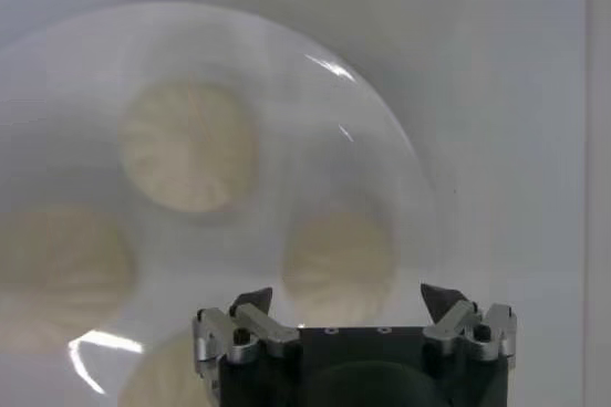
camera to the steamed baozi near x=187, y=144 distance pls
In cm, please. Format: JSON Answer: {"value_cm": 23.4}
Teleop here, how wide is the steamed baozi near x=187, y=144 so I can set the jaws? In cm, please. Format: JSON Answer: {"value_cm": 8.4}
